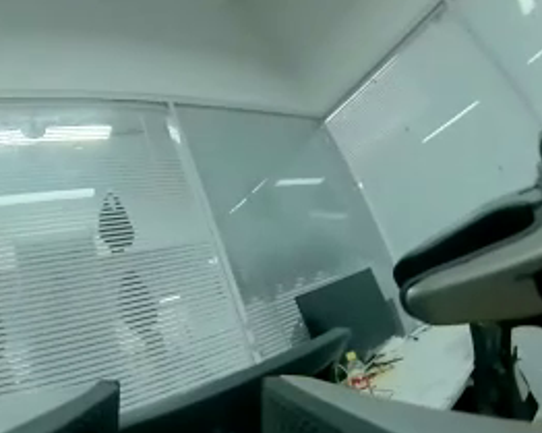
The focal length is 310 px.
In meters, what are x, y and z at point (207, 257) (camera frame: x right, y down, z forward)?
(-0.275, 0.184, 1.354)

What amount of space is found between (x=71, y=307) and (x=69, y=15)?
1783 mm

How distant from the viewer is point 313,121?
235.1 cm

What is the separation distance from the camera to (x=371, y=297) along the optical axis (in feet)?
5.29

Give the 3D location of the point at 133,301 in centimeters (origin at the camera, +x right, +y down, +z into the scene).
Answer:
(-51.3, 32.6, 107.7)

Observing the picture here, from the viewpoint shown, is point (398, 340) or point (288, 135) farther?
point (288, 135)

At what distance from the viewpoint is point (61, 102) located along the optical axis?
1.22 meters

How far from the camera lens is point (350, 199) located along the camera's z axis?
7.116 ft

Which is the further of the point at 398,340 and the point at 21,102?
the point at 398,340

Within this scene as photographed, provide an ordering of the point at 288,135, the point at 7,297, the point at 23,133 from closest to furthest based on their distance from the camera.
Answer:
the point at 7,297, the point at 23,133, the point at 288,135

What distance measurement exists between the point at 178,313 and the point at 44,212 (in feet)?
2.23

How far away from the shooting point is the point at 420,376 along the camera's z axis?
1.16m

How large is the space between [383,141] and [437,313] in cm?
211.7

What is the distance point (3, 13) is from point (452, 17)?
266.3 centimetres

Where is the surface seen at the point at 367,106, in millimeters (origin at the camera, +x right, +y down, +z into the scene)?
(688, -762, 2176)

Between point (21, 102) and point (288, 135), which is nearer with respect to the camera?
point (21, 102)

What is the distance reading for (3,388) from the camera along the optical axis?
0.67m

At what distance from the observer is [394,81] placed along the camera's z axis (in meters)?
2.01

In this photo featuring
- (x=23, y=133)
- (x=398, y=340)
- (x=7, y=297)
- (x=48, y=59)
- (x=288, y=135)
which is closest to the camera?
(x=7, y=297)

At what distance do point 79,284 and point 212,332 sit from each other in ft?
1.85

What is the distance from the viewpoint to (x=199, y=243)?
53.61 inches

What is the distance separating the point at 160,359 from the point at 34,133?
1.11m

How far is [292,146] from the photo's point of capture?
6.738 feet
